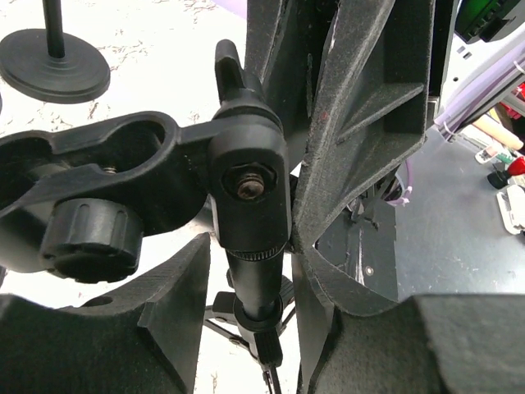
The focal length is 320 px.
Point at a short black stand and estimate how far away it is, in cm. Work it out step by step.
Location: (52, 66)
Endpoints: (24, 30), (79, 102)
Span in the image = √((79 - 24)² + (102 - 30)²) = 91 px
True span ≈ 10.7 cm
Depth = focal length · true span / span in the image = 320 · 10.7 / 91 = 37.6 cm
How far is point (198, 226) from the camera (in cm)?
34.7
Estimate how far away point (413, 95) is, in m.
0.118
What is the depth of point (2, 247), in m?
0.064
